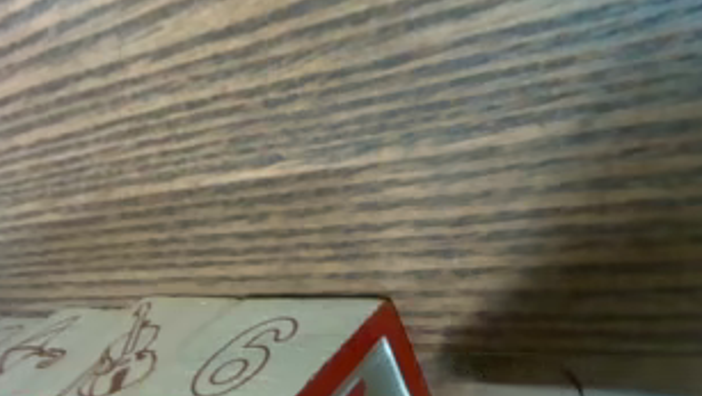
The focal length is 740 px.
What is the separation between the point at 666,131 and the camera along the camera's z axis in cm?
7.2

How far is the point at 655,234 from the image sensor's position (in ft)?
0.255

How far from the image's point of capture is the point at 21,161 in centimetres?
14.5

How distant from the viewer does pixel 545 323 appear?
3.61 inches

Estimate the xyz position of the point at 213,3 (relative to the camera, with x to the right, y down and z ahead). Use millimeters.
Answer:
(-18, -26, 98)

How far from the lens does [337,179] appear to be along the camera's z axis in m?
0.100

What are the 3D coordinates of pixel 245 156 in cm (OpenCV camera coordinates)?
(-1.5, -0.6, 10.9)

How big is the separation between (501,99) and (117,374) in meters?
0.074

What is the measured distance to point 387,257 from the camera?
0.334 feet

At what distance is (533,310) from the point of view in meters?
0.092

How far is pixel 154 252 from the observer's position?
0.439 ft

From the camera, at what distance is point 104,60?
0.382 ft

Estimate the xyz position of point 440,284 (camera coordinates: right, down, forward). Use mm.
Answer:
(12, 12, 98)

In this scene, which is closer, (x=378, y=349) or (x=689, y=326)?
(x=689, y=326)

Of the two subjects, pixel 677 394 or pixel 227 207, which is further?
pixel 227 207

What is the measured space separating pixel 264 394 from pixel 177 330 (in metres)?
0.034

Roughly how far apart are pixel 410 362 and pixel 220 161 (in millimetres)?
41

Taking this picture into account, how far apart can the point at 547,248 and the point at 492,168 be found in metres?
0.012

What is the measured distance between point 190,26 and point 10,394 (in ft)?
0.225
